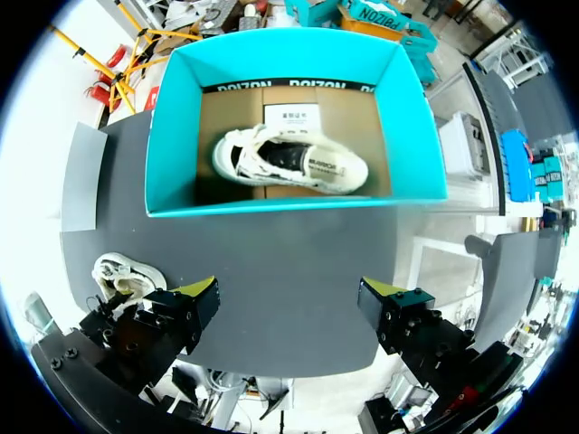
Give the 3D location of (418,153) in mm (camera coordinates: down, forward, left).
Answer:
(-97, 240, -200)

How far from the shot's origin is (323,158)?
314mm

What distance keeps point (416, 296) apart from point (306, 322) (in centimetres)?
33.6

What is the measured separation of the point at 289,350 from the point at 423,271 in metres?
0.426

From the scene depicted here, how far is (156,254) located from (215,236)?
16.5 cm

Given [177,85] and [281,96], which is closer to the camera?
[177,85]

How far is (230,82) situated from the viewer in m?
0.310

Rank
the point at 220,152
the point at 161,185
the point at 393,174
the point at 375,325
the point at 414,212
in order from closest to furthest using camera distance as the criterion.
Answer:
1. the point at 375,325
2. the point at 161,185
3. the point at 220,152
4. the point at 393,174
5. the point at 414,212

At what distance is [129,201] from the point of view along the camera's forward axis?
0.344 m

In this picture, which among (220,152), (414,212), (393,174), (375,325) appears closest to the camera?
(375,325)

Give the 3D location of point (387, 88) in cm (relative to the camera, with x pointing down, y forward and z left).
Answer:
(-24.8, 27.8, -18.9)

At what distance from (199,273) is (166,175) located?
21.0 centimetres

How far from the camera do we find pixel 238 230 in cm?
34.8

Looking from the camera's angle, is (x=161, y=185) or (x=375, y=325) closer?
(x=375, y=325)

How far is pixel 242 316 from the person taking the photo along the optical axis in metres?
0.350

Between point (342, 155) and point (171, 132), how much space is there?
283 mm

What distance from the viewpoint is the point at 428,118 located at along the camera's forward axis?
197 millimetres

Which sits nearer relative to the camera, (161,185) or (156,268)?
(161,185)

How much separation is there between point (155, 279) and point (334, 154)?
17.87 inches

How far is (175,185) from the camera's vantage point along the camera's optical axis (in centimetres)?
26.2

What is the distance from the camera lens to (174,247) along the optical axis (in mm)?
346

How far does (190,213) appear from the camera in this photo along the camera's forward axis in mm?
193

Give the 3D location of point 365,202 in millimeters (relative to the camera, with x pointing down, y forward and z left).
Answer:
(-13, 190, -78)
